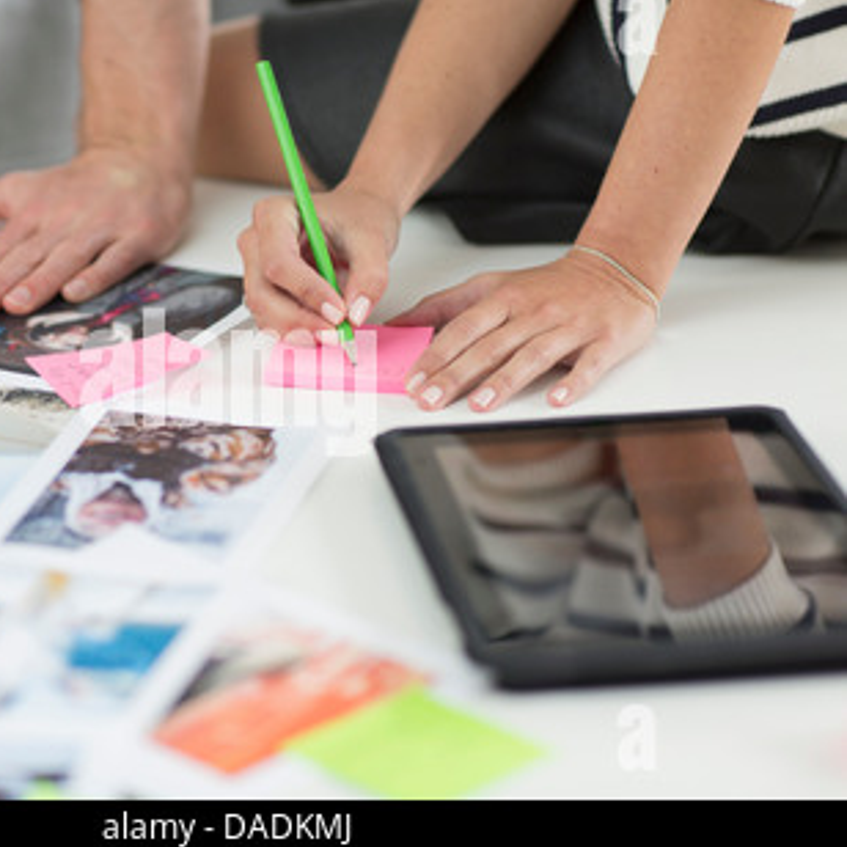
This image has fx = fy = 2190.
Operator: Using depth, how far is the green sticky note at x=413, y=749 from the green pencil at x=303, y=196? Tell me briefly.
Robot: approx 34.0 cm
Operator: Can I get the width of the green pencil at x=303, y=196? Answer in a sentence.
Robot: It's about 0.7 cm across.
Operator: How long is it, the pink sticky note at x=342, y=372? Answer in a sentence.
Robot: I make the pink sticky note at x=342, y=372 about 7.5 cm.
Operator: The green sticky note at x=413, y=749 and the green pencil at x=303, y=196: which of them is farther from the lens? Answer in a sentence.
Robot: I'd go with the green pencil.
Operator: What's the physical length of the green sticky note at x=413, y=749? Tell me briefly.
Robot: Approximately 8.7 cm.
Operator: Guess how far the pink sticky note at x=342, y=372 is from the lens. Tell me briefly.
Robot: Approximately 99.2 cm.
